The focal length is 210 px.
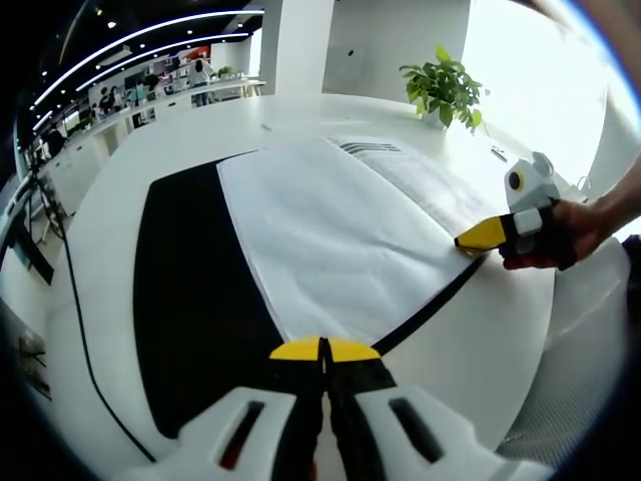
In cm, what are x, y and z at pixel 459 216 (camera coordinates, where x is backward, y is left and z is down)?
(-21.9, -16.7, -2.9)

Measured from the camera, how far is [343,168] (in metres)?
0.265

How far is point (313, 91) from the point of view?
2445 mm

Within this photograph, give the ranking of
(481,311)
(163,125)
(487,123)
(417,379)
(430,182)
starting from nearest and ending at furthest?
1. (417,379)
2. (481,311)
3. (430,182)
4. (163,125)
5. (487,123)

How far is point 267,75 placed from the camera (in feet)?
6.841

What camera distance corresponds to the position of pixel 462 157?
44.8 cm

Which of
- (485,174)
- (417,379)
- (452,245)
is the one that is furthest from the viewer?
(485,174)

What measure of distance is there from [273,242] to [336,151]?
0.634 ft

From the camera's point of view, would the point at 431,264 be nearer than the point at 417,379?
No

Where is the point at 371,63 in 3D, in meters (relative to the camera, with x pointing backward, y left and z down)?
(-2.143, -0.676, -2.489)

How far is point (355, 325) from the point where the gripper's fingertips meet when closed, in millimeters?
23

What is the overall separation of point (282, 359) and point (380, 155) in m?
0.315

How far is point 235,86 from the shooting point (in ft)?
5.514

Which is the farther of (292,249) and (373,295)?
(292,249)

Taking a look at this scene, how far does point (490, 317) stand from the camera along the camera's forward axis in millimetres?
138

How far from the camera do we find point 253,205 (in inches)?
8.11

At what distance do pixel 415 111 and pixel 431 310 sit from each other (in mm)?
1223

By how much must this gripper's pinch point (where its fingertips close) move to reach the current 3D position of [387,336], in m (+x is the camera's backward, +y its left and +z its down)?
(-0.011, -0.039, 0.006)

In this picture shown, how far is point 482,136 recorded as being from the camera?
3.386 ft

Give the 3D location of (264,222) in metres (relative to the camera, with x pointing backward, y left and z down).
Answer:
(-0.189, 0.054, -0.016)

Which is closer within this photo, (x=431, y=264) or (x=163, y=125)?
(x=431, y=264)

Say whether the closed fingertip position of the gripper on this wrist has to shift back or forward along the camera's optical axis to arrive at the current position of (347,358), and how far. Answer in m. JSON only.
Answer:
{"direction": "back", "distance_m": 0.035}

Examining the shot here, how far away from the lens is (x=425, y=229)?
19.6cm

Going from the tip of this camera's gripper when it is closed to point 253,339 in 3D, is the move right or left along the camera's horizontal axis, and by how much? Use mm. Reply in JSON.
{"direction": "left", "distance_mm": 47}

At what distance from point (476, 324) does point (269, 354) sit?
0.539 ft

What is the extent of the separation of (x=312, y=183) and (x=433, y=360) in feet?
0.697

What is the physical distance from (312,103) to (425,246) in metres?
0.708
